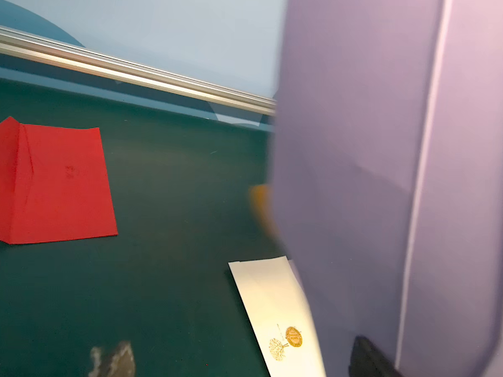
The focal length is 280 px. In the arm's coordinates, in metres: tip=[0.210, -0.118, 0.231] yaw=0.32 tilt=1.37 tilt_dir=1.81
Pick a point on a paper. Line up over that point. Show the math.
Paper: pixel (41, 177)
Spot straight below the gripper: below the picture
Offset right in the picture ~ -0.196 m
Offset up in the picture ~ 0.250 m
Picture right, in the arm's axes = (cos(yaw), sin(yaw)) = (cos(0.32), sin(0.32)) = (0.949, 0.315)
Picture up, in the arm's axes = (-sin(yaw), cos(yaw)) = (-0.315, 0.949)
Move = offset right * picture right + offset up * picture up = -0.196 * (0.949, 0.315) + 0.250 * (-0.315, 0.949) = (-0.265, 0.176) m
Target = tip + move = (0.210, -0.118) + (-0.265, 0.176) = (-0.055, 0.058) m
Distance to move = sqrt((-0.265)**2 + 0.176**2) = 0.318 m
Lined up to begin with (within 0.02 m)? 0.318 >= 0.02, so no
